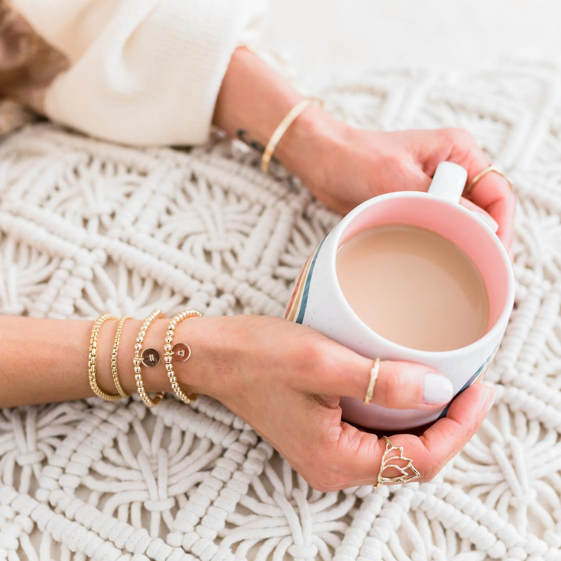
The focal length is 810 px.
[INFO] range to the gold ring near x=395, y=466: 14.7 inches.
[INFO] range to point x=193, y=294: 17.8 inches.
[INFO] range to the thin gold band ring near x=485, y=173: 17.2 inches.
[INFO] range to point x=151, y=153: 19.9 inches.
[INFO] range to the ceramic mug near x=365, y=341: 13.7 inches.
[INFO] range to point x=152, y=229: 18.7 inches.
